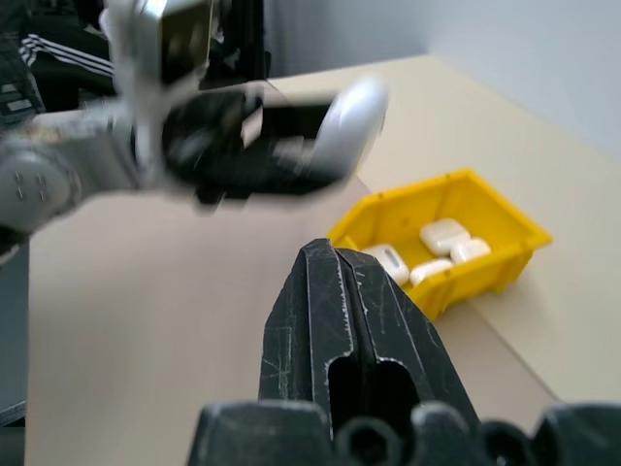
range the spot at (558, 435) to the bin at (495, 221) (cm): 38
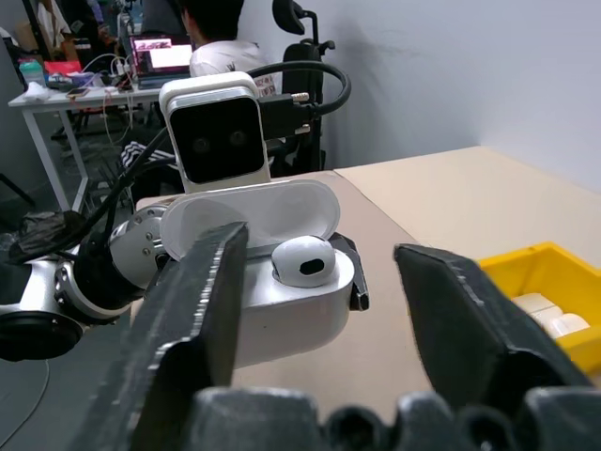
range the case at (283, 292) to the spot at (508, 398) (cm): 6
